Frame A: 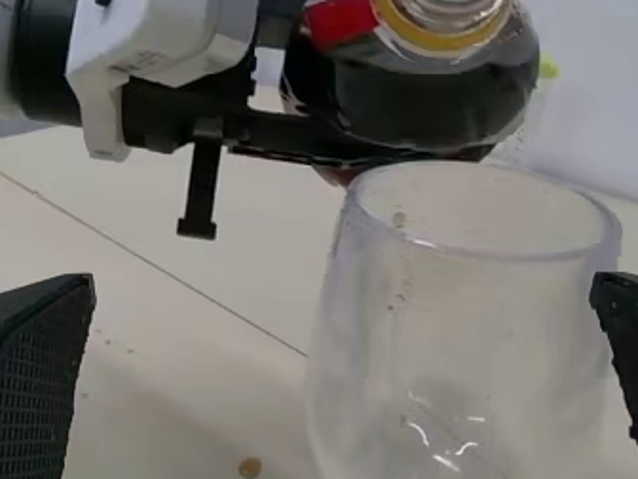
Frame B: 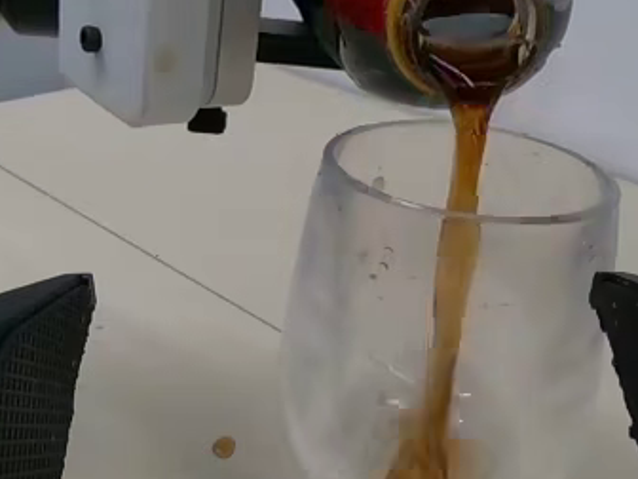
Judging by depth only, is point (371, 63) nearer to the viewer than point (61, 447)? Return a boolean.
False
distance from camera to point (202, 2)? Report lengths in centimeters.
About 15.1 cm
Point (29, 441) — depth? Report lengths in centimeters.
About 7.5 cm
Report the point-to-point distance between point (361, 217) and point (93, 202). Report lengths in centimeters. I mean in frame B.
About 45.4 cm
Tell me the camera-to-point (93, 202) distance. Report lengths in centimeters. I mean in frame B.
About 55.7 cm
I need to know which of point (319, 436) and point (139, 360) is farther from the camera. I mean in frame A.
Point (139, 360)
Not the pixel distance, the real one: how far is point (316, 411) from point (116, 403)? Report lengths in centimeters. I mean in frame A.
About 20.7 cm
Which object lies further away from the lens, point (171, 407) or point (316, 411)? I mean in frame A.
Point (171, 407)
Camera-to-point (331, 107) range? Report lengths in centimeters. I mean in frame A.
About 20.1 cm
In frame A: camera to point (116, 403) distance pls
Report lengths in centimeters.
About 36.6 cm
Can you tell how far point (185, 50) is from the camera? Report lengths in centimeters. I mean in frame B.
About 15.4 cm
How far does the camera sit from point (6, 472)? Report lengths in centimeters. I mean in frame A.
About 7.0 cm
